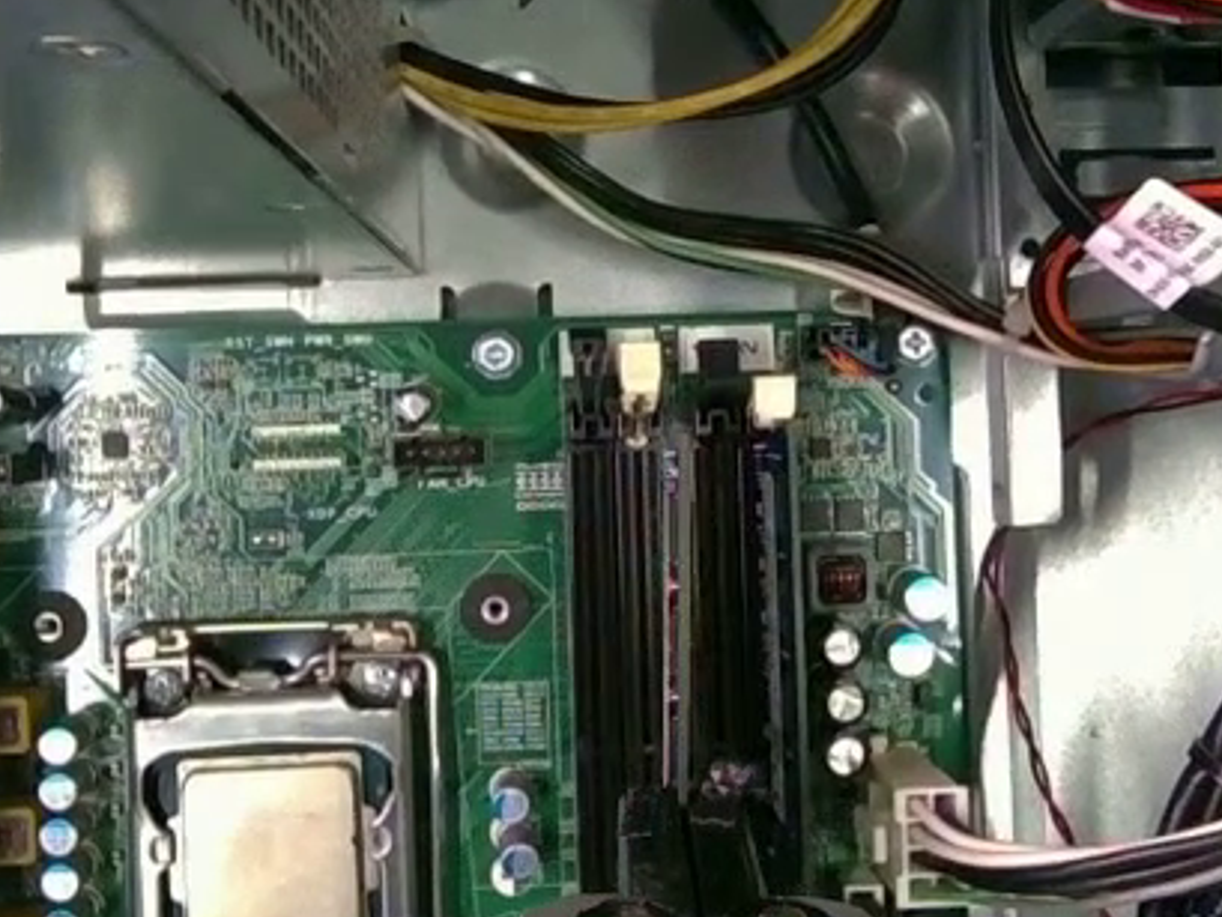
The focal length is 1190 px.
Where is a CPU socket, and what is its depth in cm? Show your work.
Location: (288, 739)
Edge pixels: (131, 826), (442, 809)
Span in pixels = sqrt((442 - 131)**2 + (826 - 809)**2) = 311 px
Real span ~ 5.0 cm
Depth = focal length * real span / span in pixels = 1190 * 5.0 / 311 = 19.1 cm
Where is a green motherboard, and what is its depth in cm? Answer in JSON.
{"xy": [49, 625], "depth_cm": 19.8}
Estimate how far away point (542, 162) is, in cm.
19.3
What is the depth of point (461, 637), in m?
0.20
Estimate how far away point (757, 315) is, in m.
0.21
